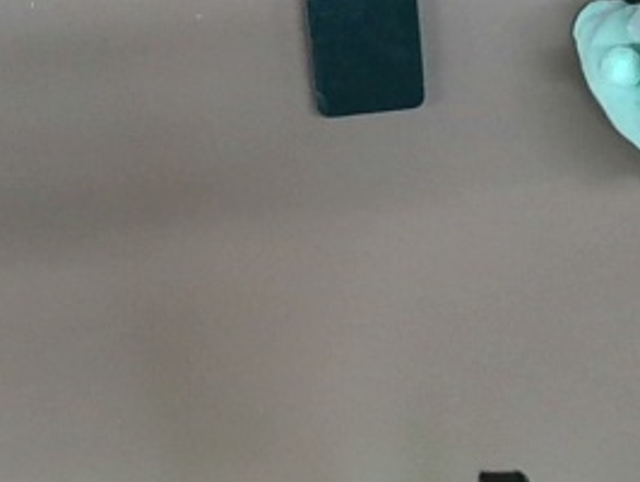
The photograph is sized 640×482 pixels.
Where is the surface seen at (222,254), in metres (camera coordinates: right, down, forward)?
(-0.070, 0.008, 0.663)

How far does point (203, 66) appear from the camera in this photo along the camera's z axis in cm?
60.9

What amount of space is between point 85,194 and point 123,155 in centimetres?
4.1

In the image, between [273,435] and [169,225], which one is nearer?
[169,225]

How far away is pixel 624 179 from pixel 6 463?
1.672 feet

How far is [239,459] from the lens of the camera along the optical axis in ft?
2.396

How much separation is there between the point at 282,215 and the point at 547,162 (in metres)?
0.183

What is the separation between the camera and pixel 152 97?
61.8cm

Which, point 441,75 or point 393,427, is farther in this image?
point 393,427

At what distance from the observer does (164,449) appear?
28.63 inches

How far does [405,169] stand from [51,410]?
32.7 cm

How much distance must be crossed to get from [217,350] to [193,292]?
4.9 cm

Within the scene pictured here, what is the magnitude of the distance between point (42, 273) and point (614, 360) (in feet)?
1.371

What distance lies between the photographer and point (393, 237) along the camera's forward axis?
657 mm

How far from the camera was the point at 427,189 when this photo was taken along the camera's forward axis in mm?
642

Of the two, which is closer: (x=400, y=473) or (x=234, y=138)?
(x=234, y=138)

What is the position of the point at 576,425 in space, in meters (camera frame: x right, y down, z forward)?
(0.188, 0.134, 0.715)

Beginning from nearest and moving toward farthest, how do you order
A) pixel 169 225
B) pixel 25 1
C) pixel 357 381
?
pixel 25 1, pixel 169 225, pixel 357 381

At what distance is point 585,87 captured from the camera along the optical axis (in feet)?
2.012

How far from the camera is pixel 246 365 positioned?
698 millimetres

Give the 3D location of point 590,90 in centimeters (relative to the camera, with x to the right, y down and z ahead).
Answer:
(17.6, -9.9, 61.3)

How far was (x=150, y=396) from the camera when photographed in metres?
0.709

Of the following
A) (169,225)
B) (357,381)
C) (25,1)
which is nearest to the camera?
(25,1)
